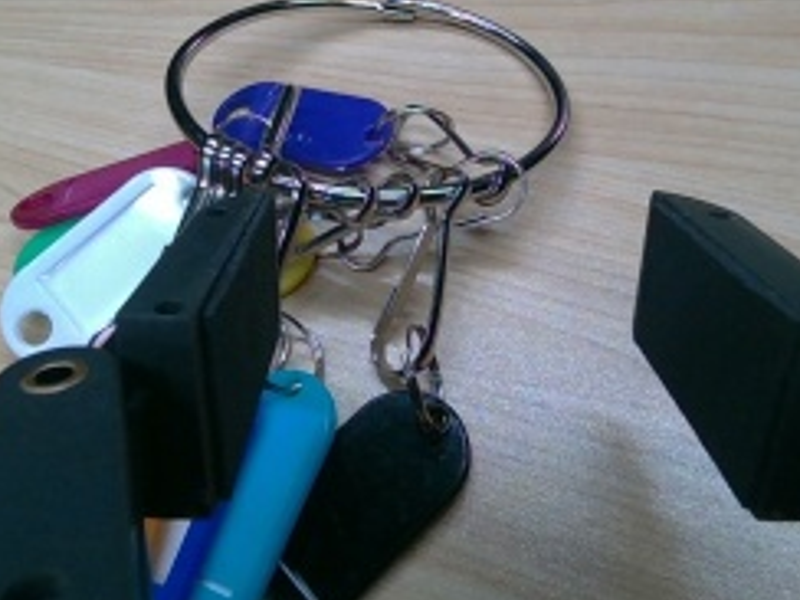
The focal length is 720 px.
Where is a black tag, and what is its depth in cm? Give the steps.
Pixel: (391, 480)
Endpoints: (323, 471), (404, 548)
Apparent size = √((404 − 323)² + (548 − 471)²) = 112 px
Physical size ≈ 1.7 cm
Depth = focal length × physical size ÷ apparent size = 720 × 1.7 ÷ 112 = 10.9 cm
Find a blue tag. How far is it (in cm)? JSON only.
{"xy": [342, 129], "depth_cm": 15.8}
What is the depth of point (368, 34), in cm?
19.1
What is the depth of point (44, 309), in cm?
13.5
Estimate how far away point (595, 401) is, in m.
0.12
